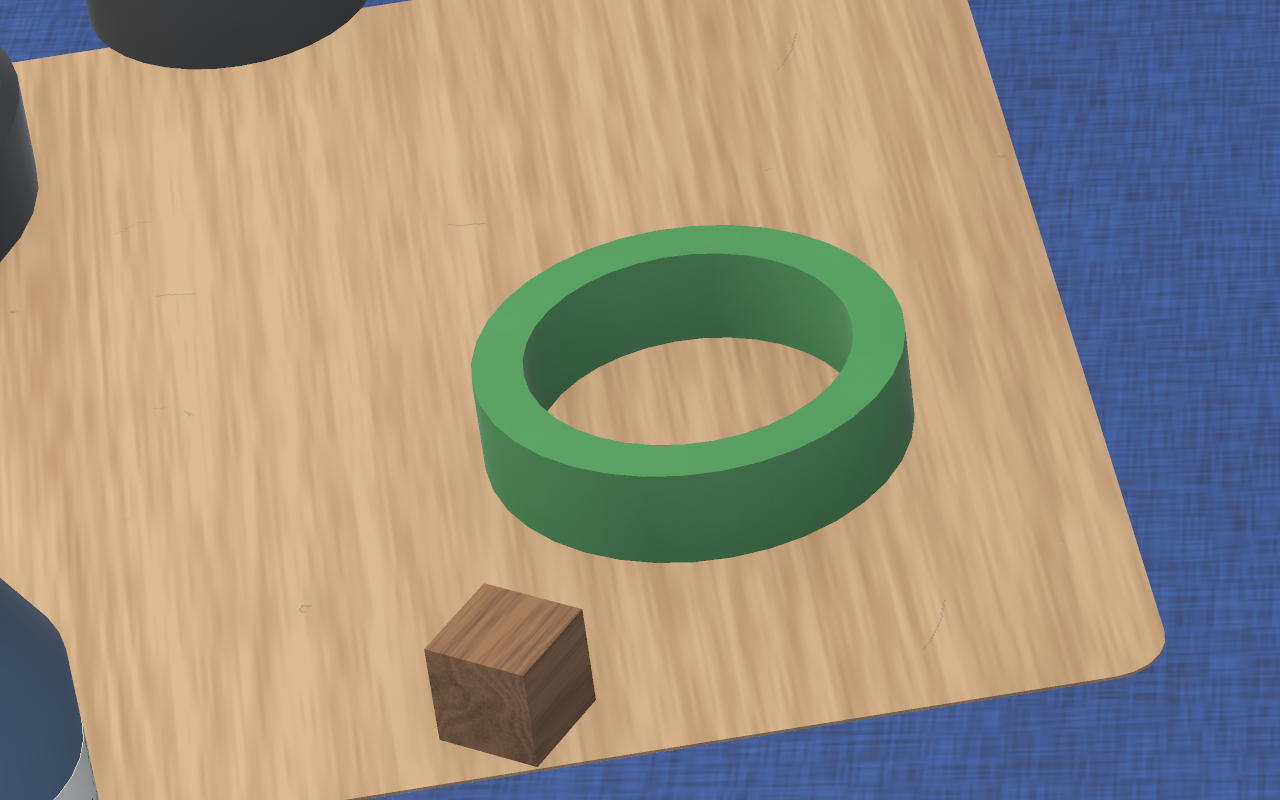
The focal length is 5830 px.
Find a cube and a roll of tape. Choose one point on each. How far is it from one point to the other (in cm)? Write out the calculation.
Cube: pixel (510, 674), depth ≈ 123.7 cm
Roll of tape: pixel (700, 479), depth ≈ 129.0 cm
Difference in the image plane ≈ 5.8 cm
Depth difference = 129.0 - 123.7 = 5.3 cm
Straight-line distance = √(difference in the image plane² + depth difference²) = √(5.8² + 5.3²) = 7.9 cm
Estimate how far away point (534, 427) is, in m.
1.311
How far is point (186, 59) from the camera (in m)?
1.499
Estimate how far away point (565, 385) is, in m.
1.362
